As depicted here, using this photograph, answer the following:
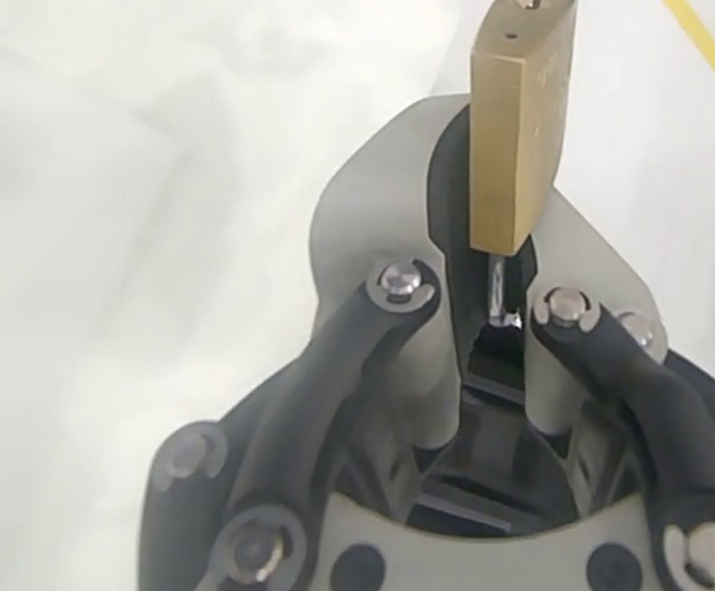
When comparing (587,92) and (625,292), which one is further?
(587,92)

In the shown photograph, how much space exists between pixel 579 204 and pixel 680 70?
671 mm

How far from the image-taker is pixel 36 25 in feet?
0.82

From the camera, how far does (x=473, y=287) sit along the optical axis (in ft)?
0.34

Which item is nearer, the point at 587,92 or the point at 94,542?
the point at 94,542

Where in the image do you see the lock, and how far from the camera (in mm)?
(527, 101), 85 mm

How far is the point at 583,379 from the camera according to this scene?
0.261ft

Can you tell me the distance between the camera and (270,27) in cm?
30.2

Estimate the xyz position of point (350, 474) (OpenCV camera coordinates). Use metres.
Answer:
(0.000, 0.021, 0.083)

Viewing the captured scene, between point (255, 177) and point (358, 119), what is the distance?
69mm

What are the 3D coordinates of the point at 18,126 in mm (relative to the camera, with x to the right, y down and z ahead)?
(-128, -64, 252)

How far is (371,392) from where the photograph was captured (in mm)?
86

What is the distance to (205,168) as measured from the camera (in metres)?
0.30

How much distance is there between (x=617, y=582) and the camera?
64 millimetres

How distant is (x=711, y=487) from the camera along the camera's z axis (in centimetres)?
6.8

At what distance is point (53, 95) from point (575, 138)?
1.35 meters

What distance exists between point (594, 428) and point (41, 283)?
241 mm

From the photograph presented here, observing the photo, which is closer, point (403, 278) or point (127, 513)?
point (403, 278)
